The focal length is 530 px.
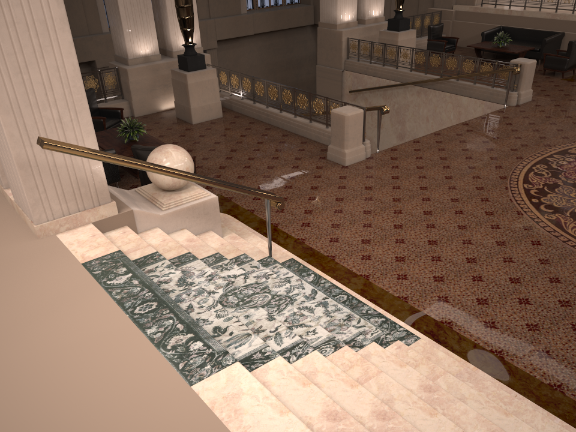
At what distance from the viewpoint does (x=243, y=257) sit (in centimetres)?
526

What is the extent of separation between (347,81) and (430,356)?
11.3 metres

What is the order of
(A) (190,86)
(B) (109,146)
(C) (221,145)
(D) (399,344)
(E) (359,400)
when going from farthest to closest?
(A) (190,86), (C) (221,145), (B) (109,146), (D) (399,344), (E) (359,400)

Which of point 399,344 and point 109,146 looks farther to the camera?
point 109,146

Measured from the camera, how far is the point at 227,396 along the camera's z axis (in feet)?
9.53

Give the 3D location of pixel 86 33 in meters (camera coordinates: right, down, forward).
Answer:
(-6.20, -5.57, 16.97)

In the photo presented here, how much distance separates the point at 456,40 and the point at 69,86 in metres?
13.2

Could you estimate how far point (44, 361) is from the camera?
323 cm

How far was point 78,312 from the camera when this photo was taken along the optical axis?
367 centimetres

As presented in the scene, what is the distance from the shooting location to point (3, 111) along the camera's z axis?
4.21 m

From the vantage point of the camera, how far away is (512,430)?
3.42 m

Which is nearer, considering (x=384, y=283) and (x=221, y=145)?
(x=384, y=283)

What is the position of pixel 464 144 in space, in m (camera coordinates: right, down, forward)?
(3.00, -1.20, 9.17)

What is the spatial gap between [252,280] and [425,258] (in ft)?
7.51

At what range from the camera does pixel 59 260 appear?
14.2ft

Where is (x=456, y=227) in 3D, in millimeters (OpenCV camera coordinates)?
(2097, 149, 6578)

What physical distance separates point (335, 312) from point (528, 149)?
586cm

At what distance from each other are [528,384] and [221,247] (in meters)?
3.11

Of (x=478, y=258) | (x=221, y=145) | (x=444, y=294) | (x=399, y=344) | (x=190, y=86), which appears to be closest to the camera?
(x=399, y=344)

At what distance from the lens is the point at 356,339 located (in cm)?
408

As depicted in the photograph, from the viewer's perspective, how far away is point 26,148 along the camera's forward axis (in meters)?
4.40

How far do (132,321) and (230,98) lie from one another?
8.59 metres

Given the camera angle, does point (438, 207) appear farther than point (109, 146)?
No
